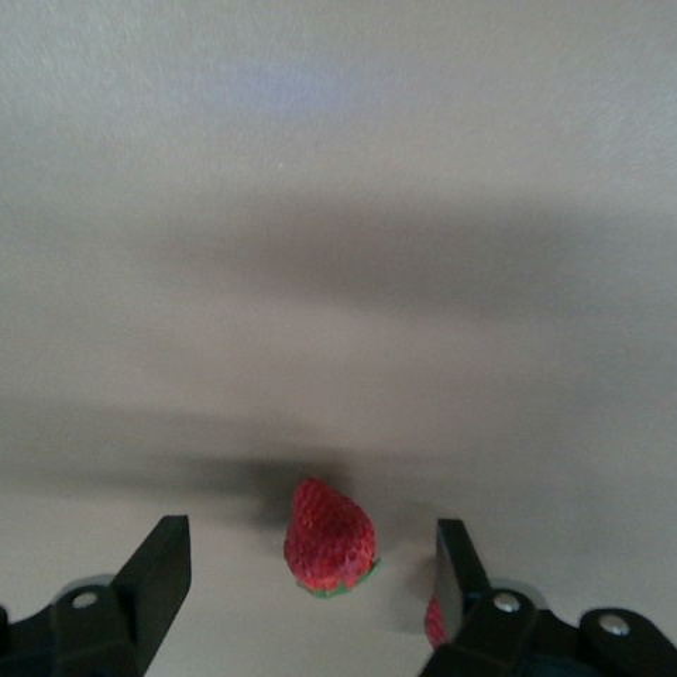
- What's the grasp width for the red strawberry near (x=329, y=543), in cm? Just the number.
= 3.2
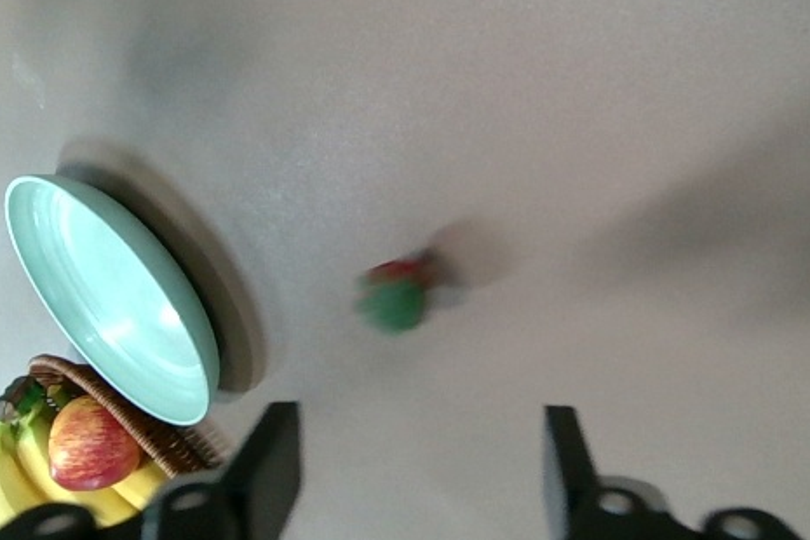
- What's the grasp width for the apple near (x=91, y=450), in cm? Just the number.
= 6.5
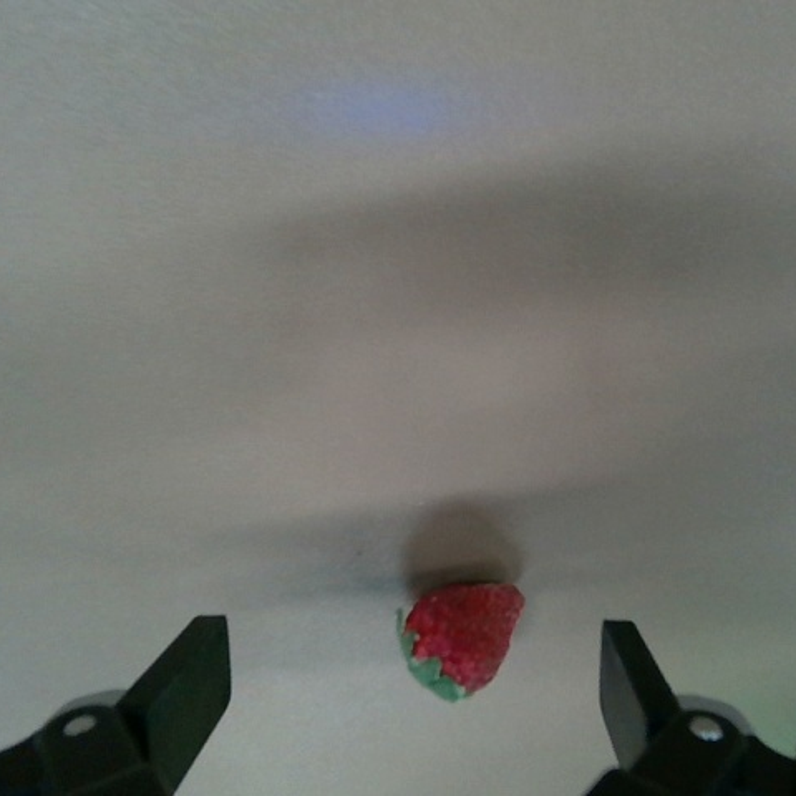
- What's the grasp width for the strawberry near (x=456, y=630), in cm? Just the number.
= 3.0
